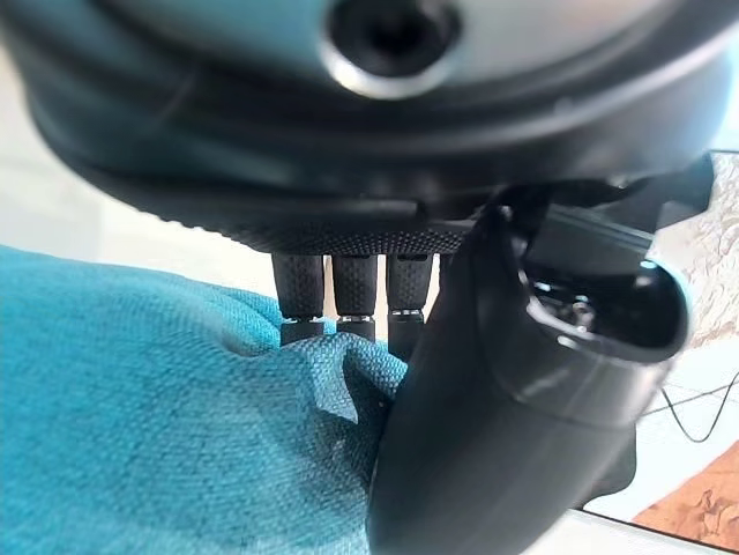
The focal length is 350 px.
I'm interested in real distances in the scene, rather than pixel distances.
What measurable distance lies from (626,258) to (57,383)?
142mm

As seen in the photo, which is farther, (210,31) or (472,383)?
(472,383)

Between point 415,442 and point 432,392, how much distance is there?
1.5 cm

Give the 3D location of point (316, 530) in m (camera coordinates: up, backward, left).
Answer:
(-0.062, -0.091, 0.018)

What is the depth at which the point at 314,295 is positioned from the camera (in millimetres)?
122

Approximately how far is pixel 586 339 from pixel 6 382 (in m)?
0.139

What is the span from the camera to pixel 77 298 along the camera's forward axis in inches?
4.09

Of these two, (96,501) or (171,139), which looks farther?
(96,501)

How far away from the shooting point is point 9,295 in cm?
10.0

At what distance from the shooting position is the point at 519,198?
66 mm

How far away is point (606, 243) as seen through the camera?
0.065 meters

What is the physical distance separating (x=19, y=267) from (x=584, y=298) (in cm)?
15.0

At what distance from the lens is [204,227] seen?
0.073 meters

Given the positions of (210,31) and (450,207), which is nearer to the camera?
(210,31)

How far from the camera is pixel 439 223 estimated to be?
0.246ft

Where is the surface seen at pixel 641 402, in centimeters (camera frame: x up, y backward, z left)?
(-2.1, -6.8, -4.9)

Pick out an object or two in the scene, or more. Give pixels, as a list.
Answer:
- teal cloth (163,405)

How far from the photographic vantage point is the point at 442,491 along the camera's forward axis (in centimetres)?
7.9
